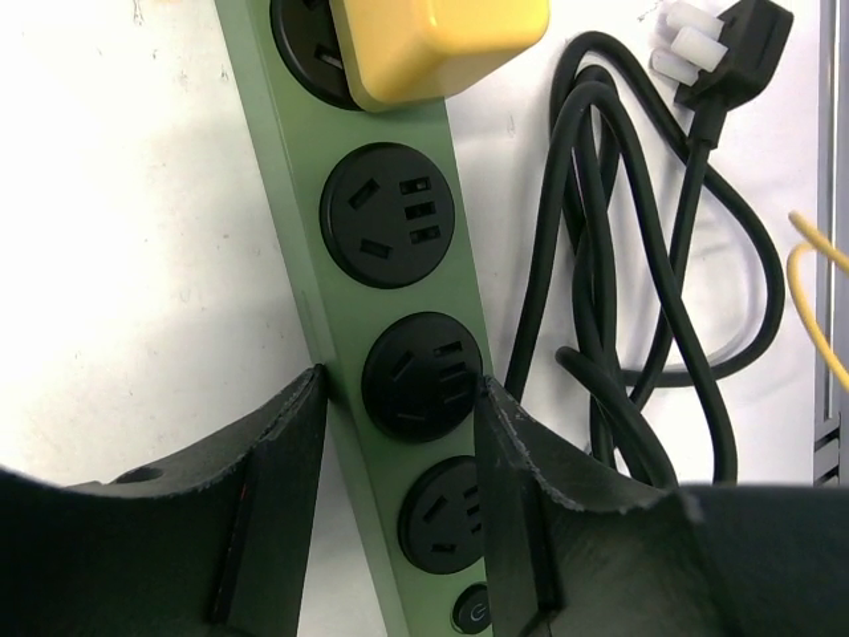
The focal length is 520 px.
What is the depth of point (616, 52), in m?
0.189
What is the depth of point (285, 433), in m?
0.101
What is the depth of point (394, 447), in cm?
13.9
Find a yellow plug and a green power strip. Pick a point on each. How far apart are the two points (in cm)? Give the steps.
Yellow plug: at (407, 49), depth ≈ 8.7 cm
Green power strip: at (301, 136), depth ≈ 11.7 cm
Difference across the image ≈ 2.5 cm
Depth difference = 11.7 - 8.7 = 3.0 cm
Distance = sqrt(difference across the image^2 + depth difference^2) = sqrt(2.5^2 + 3.0^2) = 3.9 cm
